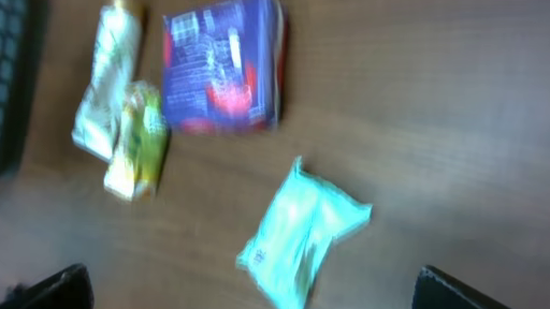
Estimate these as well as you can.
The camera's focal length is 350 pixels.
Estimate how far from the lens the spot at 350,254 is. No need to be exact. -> Approx. 32 centimeters
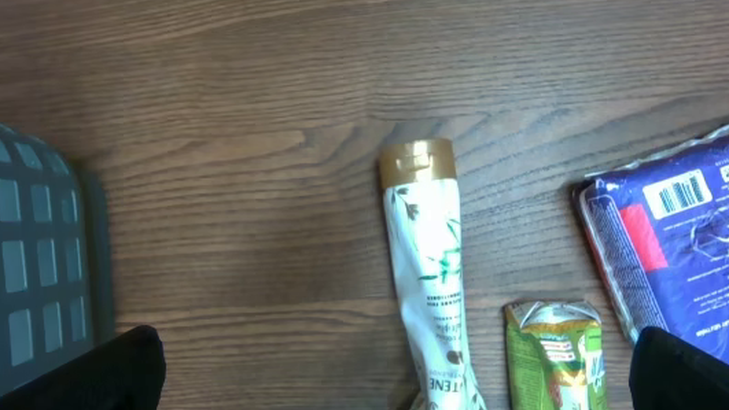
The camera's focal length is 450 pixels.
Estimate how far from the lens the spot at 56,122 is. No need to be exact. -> Approx. 35 centimeters
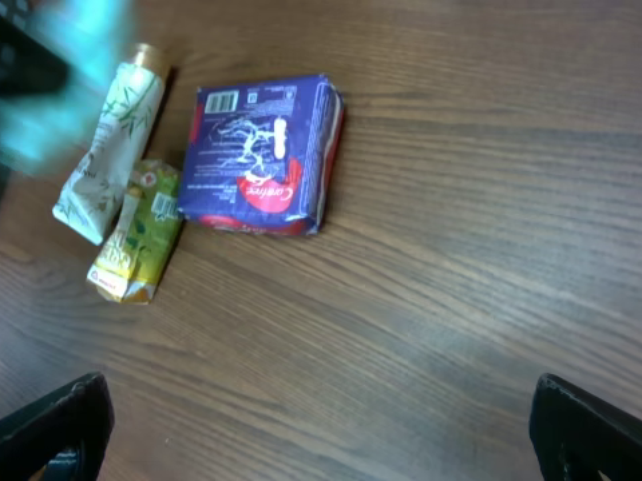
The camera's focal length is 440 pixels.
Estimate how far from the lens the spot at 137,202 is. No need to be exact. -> Approx. 40 centimeters
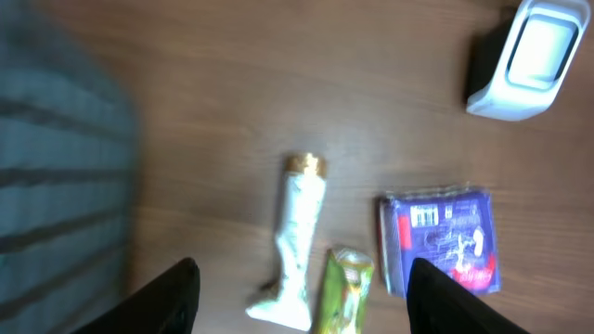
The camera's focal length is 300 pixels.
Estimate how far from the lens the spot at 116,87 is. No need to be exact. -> Approx. 36 centimeters
